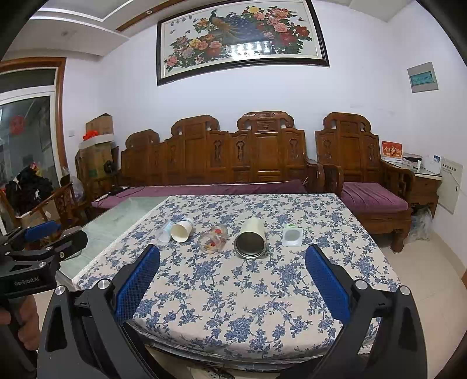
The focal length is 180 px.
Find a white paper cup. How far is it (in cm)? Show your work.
Location: (180, 231)
Endpoints: (173, 224), (190, 233)
Apparent span = √((190 − 173)² + (233 − 224)²) = 19 px
Physical span ≈ 6.6 cm
Distance from the camera = focal length × physical span ÷ apparent span = 180 × 6.6 ÷ 19 = 62.5 cm
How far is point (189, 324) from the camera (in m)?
0.300
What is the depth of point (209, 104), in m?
1.601
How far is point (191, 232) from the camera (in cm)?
66.6
